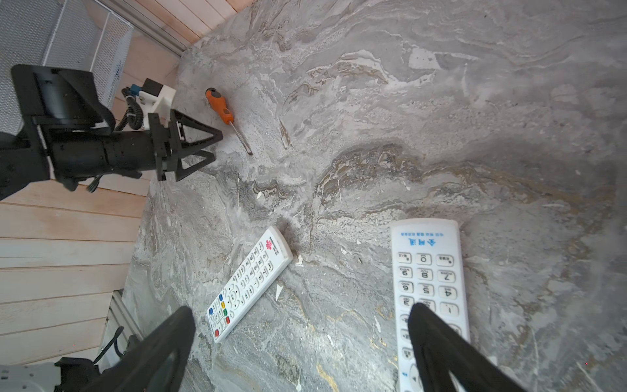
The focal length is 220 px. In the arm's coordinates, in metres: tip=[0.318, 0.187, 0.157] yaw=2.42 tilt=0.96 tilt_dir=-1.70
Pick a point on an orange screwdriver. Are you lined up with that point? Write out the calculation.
Orange screwdriver: pixel (223, 108)
Spot straight below the gripper: (392, 286)
Error right in the image: about -0.266 m
Error up in the image: about 0.280 m
Image right, in the arm's axes = (cos(yaw), sin(yaw)) = (cos(2.42), sin(2.42)) = (-0.751, 0.661)
Image up, in the arm's axes = (-sin(yaw), cos(yaw)) = (-0.661, -0.751)
Move = error right * image right + error up * image up = -0.266 * (-0.751, 0.661) + 0.280 * (-0.661, -0.751) = (0.015, -0.386) m
Target = tip + move = (0.318, 0.187) + (0.015, -0.386) = (0.333, -0.199) m
Distance to move = sqrt(0.015^2 + (-0.386)^2) = 0.386 m
Lined up (within 0.02 m)? 0.386 >= 0.02, so no
